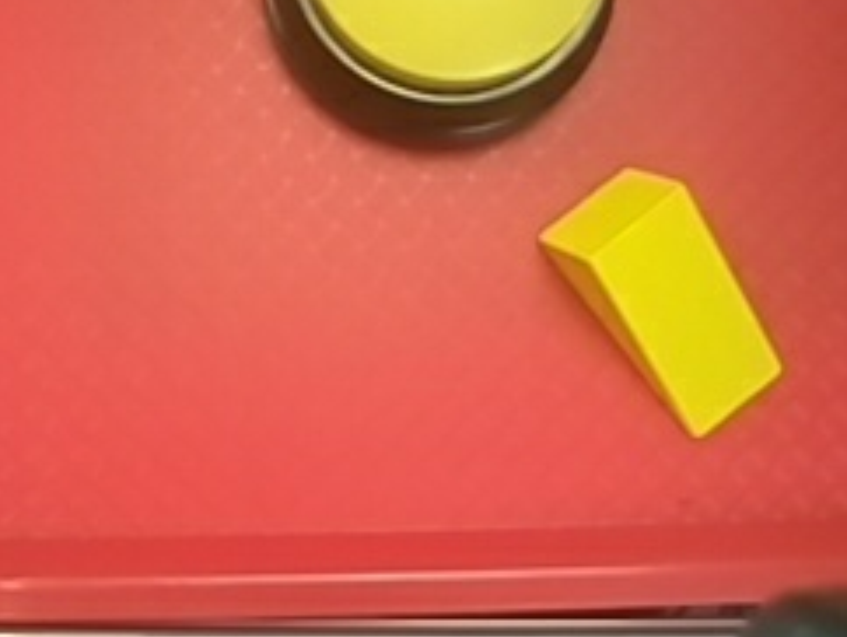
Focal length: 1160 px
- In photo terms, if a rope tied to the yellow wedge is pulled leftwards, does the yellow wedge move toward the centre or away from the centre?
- toward the centre
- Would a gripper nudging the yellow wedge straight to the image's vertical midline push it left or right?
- left
